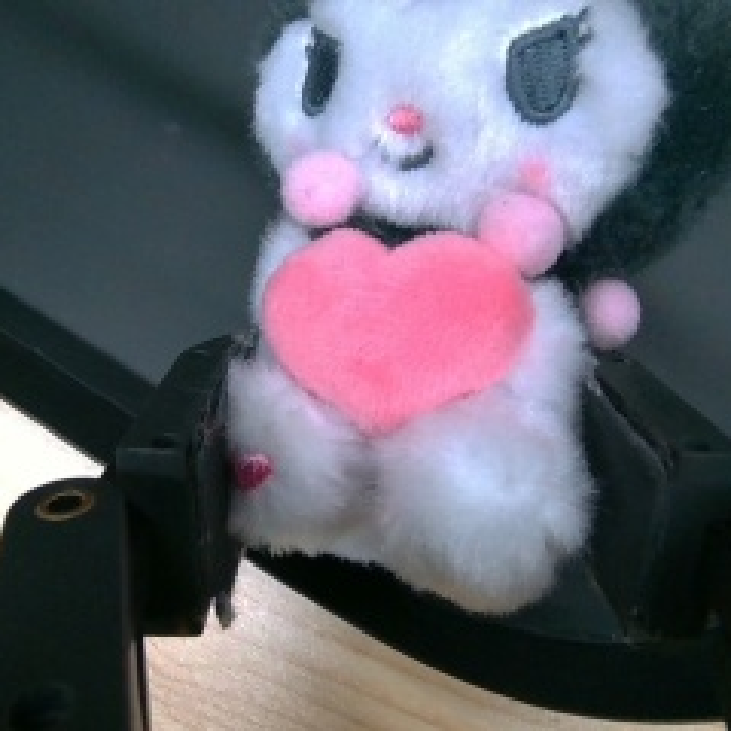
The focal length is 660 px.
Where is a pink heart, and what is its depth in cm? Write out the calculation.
Position in the image: (418, 306)
Endpoints: (285, 366), (516, 263)
Size in the image = √((516 − 285)² + (366 − 263)²) = 253 px
True size ≈ 3.0 cm
Depth = focal length × true size ÷ size in the image = 660 × 3.0 ÷ 253 = 7.8 cm
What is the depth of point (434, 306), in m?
0.076
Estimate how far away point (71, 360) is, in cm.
14.0
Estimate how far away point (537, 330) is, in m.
0.082
